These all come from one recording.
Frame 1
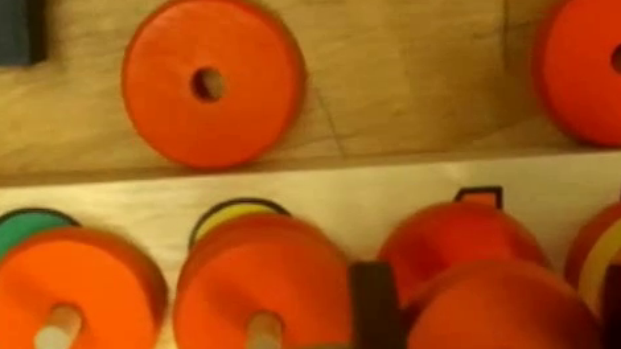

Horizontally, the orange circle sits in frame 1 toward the left.
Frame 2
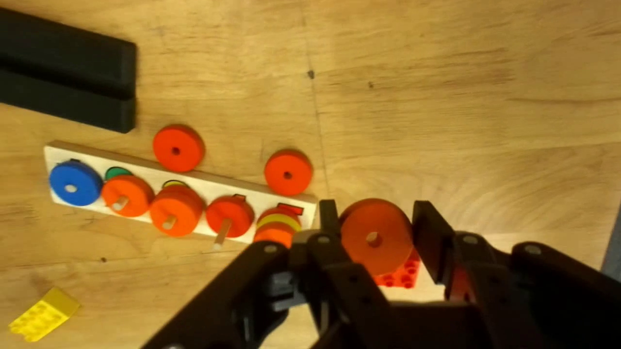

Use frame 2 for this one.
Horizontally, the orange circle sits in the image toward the left.
